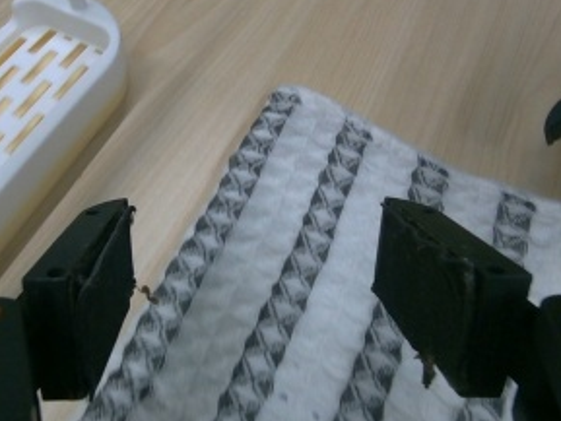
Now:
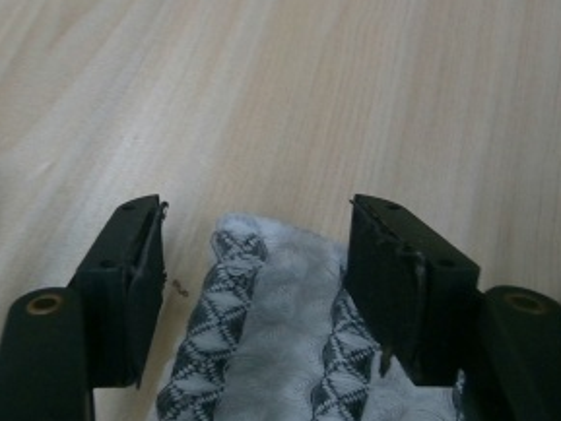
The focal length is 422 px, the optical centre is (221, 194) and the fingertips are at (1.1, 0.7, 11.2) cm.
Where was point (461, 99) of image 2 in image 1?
[442, 54]
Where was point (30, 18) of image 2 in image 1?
out of view
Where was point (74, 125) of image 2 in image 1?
[195, 42]
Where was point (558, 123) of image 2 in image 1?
[512, 73]
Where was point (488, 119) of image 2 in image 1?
[460, 66]
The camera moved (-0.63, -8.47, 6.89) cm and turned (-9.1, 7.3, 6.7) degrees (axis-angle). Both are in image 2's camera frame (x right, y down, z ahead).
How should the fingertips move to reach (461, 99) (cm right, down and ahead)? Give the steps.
Match in image 1: (442, 54)
Lens distortion: small
Without the rotation = (442, 54) rotated by (9.1, -7.3, -6.7) degrees = (369, -38)
Parallax in y = -38 − 99 = -137 px
Pixels from centre = -38 − 194 = -232 px
Depth = (focal length × move down − pixels from centre × move ahead) ÷ parallax = (422 × (-8.47) − (-232) × 6.89) ÷ (-137) = (-3574.34 − (-1598.48)) ÷ (-137) = -1975.86 ÷ (-137) = 14.4 cm
Right of the camera = (x − centre x) × depth ÷ focal length = (461 − 221) × 14.4 ÷ 422 = 8.2 cm
Down from the camera = (y − centre y) × depth ÷ focal length = (99 − 194) × 14.4 ÷ 422 = -3.2 cm
From the fingertips = (right, down, depth) − fingertips = (8.2, -3.2, 14.4) − (1.1, 0.7, 11.2) = (7.1, -3.9, 3.2) cm
Is that point where the fingertips would close? no
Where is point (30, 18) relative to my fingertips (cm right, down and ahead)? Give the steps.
Match in image 1: out of view, so can't triangulate
Estimated depth ≈ 13.3 cm
Right of the camera = (x − centre x) × depth ÷ focal length = (30 − 221) × 13.3 ÷ 422 = -6.0 cm
Down from the camera = (y − centre y) × depth ÷ focal length = (18 − 194) × 13.3 ÷ 422 = -5.5 cm
From the fingertips = (right, down, depth) − fingertips = (-6.0, -5.5, 13.3) − (1.1, 0.7, 11.2) = (-7.1, -6.2, 2.1) cm
Is that point where the fingertips would close? no
